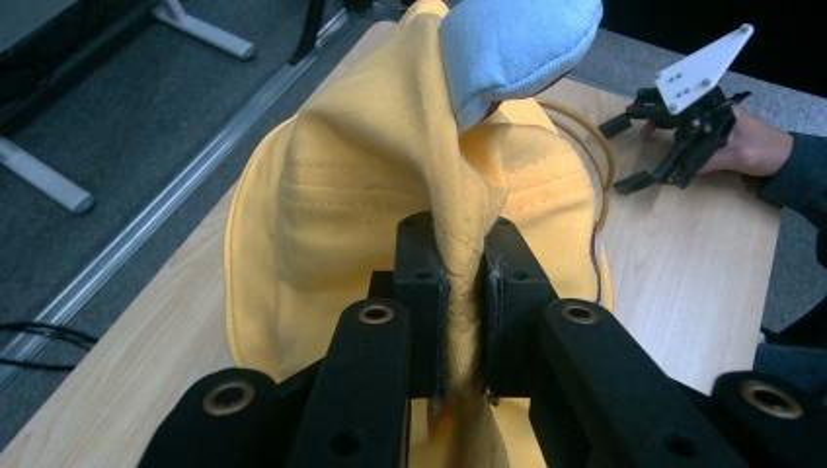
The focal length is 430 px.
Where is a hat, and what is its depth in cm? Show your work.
Pixel: (515, 43)
Opposite edges: (445, 65), (574, 65)
Apparent span = 574 - 445 = 129 px
True span ~ 2.7 cm
Distance from the camera = focal length * true span / apparent span = 430 * 2.7 / 129 = 9.0 cm
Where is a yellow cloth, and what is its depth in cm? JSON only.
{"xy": [369, 160], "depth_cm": 12.1}
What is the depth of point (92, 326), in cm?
107.7
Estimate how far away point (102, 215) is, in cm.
122.9
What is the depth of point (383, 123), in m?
0.100
